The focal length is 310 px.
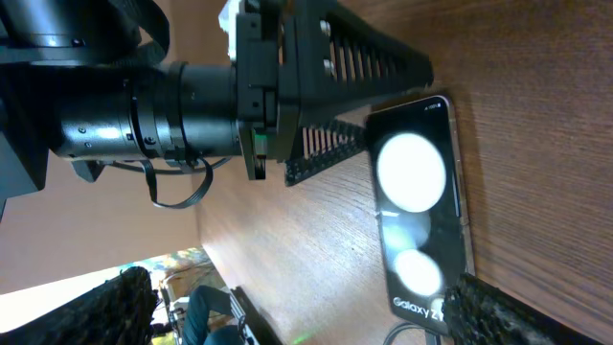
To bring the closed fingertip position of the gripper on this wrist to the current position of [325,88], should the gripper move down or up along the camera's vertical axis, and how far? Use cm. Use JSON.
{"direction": "up", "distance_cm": 7.1}

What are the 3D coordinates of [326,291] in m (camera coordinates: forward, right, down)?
(0.361, 0.026, 0.140)

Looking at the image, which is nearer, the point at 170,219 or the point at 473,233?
the point at 473,233

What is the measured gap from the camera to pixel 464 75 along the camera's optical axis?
7.21 inches

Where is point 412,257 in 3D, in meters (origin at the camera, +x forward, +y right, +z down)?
(0.228, 0.080, 0.063)

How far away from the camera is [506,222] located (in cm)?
17.7

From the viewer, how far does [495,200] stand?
180 mm

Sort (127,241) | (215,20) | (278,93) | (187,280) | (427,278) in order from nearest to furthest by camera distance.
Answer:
(278,93), (427,278), (215,20), (127,241), (187,280)

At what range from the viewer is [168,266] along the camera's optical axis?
2325 mm

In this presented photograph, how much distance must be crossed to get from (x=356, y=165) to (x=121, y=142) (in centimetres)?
18.5

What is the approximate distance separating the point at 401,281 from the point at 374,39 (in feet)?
0.58

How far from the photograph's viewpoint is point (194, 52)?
0.67 m

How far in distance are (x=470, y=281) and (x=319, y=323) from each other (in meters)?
0.34

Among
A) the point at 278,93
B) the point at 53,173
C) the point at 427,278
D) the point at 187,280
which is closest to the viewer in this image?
the point at 278,93

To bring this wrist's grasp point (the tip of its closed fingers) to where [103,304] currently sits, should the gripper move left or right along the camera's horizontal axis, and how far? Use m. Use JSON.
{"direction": "left", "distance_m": 0.047}

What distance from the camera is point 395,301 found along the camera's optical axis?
0.25m

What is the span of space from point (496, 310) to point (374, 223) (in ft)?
0.66

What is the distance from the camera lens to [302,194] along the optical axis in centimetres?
37.2

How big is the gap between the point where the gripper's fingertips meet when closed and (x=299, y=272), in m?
0.33

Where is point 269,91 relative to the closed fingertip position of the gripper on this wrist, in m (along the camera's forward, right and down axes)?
(0.054, -0.016, -0.073)

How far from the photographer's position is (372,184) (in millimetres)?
267

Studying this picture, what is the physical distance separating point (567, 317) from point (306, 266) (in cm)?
27.3

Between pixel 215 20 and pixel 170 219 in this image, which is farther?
pixel 170 219

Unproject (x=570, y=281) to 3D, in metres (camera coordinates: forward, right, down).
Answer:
(0.155, 0.134, 0.055)

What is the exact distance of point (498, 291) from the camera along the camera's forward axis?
0.253ft

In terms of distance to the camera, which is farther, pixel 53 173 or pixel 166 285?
pixel 166 285
